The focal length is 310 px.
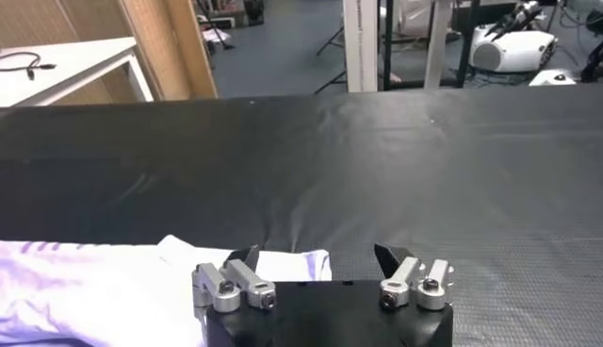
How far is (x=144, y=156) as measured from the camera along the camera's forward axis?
0.435 metres

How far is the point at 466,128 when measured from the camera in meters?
0.391

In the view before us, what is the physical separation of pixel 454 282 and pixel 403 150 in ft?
0.585

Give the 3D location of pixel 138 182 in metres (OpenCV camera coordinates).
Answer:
(-0.207, 0.004, 0.387)

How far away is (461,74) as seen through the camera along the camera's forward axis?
2054 mm

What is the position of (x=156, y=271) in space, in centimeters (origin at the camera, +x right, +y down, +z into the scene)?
(-12.6, 7.9, 26.5)

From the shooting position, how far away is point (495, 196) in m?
0.296

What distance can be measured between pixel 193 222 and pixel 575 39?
352.6cm

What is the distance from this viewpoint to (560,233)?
256 mm

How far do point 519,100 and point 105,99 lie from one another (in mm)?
2465

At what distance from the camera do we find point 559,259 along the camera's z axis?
9.37 inches

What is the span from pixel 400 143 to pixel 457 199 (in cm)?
10.9

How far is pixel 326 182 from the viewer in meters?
0.343

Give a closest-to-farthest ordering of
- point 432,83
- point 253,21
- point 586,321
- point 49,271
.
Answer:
point 586,321
point 49,271
point 432,83
point 253,21

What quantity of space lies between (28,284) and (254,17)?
515.6 cm

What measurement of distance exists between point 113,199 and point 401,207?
0.329 metres

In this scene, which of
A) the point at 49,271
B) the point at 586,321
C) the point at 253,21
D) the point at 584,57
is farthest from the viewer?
the point at 253,21

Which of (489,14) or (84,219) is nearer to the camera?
(84,219)

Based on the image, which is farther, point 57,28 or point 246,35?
point 246,35

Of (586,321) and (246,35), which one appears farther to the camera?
(246,35)

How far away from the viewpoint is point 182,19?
201.4 centimetres

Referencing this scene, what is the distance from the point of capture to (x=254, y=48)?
12.266 ft

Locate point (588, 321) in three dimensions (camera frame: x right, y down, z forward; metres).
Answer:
(0.187, 0.093, 0.202)
